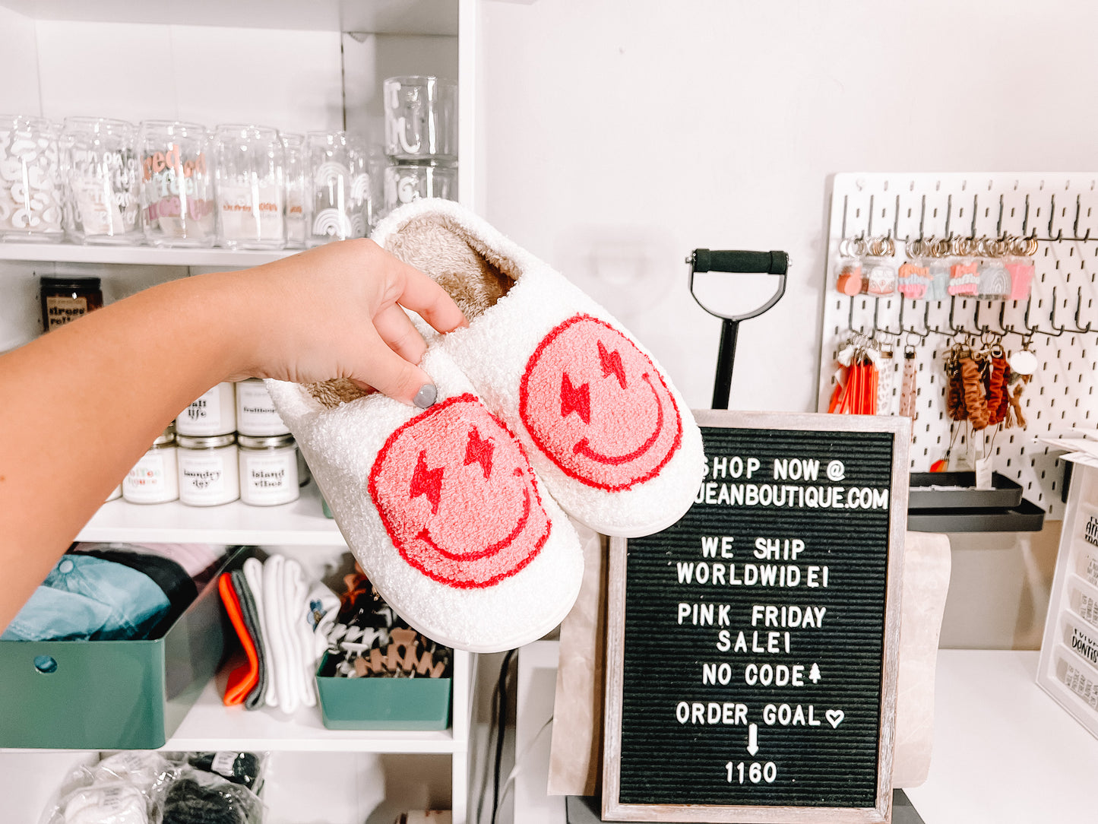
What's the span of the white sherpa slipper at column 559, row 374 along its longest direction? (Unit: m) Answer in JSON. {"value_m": 0.283}
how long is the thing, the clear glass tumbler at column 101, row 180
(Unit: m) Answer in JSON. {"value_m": 0.126}
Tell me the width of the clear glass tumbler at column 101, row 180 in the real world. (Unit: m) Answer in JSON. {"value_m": 0.075}
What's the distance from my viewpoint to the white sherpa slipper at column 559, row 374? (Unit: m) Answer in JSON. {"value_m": 0.609}
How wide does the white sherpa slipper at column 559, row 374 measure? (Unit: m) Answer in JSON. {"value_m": 0.103}
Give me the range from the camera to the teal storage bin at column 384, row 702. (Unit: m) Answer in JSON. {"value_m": 0.966}
